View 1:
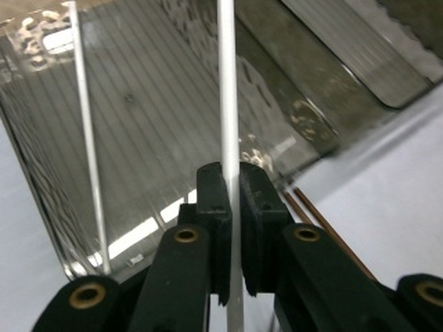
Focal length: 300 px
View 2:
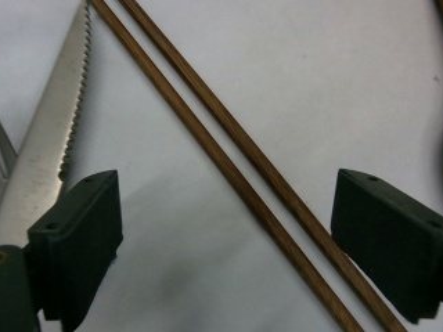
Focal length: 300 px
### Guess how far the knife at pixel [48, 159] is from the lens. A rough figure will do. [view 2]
0.11 meters

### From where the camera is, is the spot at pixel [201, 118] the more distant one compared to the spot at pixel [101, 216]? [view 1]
Yes

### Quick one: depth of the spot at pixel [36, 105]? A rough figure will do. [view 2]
0.12 meters

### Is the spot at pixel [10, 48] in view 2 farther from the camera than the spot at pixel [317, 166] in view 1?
No

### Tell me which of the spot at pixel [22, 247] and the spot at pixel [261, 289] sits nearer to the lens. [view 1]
The spot at pixel [261, 289]

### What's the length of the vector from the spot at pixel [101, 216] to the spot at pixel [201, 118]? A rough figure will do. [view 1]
0.11 meters

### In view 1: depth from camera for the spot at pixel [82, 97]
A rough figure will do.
0.23 meters

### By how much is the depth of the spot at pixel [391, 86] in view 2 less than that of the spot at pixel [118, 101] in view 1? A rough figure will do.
0.09 meters

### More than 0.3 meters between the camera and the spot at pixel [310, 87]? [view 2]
No

